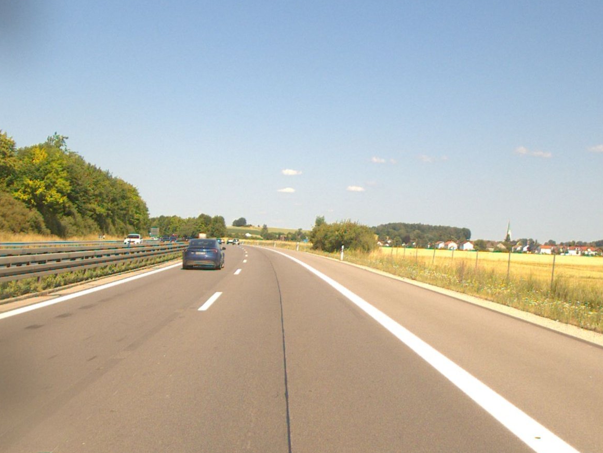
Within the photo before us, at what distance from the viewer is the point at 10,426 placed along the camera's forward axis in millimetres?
6809

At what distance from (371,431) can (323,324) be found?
8207 mm

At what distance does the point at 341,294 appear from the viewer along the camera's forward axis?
75.5ft

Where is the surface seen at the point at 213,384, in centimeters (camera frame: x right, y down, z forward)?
(-92, 156, 874)

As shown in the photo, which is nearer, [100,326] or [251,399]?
[251,399]

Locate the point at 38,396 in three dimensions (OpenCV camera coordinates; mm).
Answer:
(-2523, 1546, 8018)

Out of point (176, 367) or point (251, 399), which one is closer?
point (251, 399)

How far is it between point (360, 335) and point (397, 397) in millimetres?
5076

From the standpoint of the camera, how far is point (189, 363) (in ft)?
33.3

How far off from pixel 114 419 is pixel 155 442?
933 millimetres

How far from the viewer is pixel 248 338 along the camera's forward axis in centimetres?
1270

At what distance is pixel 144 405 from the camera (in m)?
7.61

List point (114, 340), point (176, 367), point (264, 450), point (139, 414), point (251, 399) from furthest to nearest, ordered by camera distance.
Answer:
point (114, 340)
point (176, 367)
point (251, 399)
point (139, 414)
point (264, 450)

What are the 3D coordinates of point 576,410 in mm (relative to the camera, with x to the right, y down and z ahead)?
(2517, 1603, 7651)

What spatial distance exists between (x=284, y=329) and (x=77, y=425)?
24.0ft

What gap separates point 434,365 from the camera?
399 inches

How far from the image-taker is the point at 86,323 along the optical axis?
14827mm

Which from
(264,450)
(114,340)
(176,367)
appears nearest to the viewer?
(264,450)

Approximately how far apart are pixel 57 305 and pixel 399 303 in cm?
779

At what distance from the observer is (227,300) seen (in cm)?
1999

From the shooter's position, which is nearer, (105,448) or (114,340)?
(105,448)

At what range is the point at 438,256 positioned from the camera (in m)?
45.2

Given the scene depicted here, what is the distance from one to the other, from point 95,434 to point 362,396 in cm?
273
